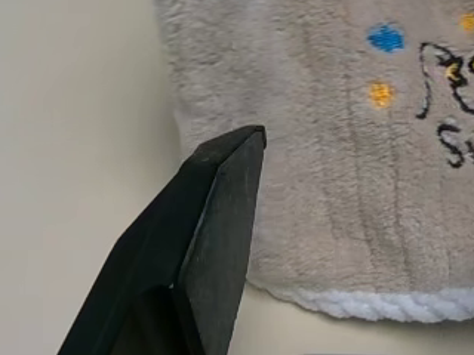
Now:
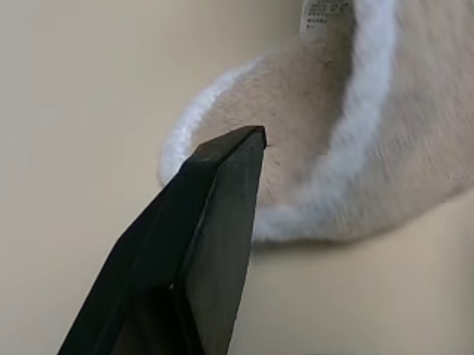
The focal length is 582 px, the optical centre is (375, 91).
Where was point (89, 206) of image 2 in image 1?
[85, 278]
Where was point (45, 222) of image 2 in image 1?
[45, 293]
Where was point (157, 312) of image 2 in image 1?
on the gripper
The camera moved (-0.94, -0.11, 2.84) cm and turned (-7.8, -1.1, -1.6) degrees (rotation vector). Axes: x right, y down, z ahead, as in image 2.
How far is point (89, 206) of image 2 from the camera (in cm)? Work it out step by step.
Same point in image 1: (85, 278)
Lens distortion: small
With the camera's turn undone = (85, 278) rotated by (7.8, 1.1, 1.6) degrees = (104, 185)
Parallax in y = 185 - 206 = -21 px
Pixels from centre = 185 - 91 = 94 px
Depth = (focal length * move down - pixels from centre * move ahead) / parallax = (582 * (-0.11) - 94 * 2.84) / (-21) = (-64.02 - 266.96) / (-21) = -330.98 / (-21) = 15.8 cm
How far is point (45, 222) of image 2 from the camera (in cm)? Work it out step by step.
Same point in image 1: (45, 293)
Lens distortion: small
With the camera's turn undone = (45, 293) rotated by (7.8, 1.1, 1.6) degrees = (67, 198)
Parallax in y = 198 - 222 = -24 px
Pixels from centre = 198 - 91 = 107 px
Depth = (focal length * move down - pixels from centre * move ahead) / parallax = (582 * (-0.11) - 107 * 2.84) / (-24) = (-64.02 - 303.88) / (-24) = -367.9 / (-24) = 15.3 cm
